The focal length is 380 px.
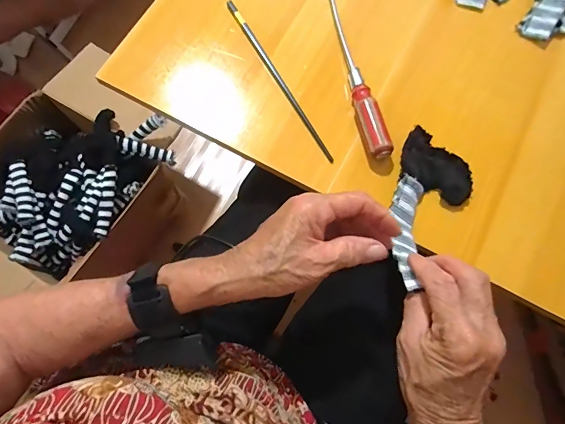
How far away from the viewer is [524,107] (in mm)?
438

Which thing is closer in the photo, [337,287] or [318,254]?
[318,254]

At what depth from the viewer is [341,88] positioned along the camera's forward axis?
17.44 inches

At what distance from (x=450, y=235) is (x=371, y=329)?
12.4cm

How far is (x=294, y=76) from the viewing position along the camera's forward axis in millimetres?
445

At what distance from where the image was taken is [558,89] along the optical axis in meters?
0.446

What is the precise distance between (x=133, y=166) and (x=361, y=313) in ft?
1.549

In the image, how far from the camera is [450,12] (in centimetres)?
47.8

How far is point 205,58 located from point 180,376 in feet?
1.119

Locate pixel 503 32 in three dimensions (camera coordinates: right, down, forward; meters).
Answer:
(0.262, -0.214, 0.470)

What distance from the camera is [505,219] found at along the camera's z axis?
40.2 cm

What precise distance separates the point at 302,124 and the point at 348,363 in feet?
0.847

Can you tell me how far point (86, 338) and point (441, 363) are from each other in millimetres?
265

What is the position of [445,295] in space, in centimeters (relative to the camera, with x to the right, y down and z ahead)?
(11.5, 5.9, 28.2)

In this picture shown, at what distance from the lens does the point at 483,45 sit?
461 millimetres

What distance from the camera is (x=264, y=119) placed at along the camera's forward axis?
1.406ft

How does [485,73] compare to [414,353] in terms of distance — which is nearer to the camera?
[414,353]

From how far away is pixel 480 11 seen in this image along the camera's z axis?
0.478m

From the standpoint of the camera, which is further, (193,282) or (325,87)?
(325,87)

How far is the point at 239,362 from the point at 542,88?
443 mm

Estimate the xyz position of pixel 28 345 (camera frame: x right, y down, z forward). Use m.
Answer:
(-0.196, 0.103, 0.285)
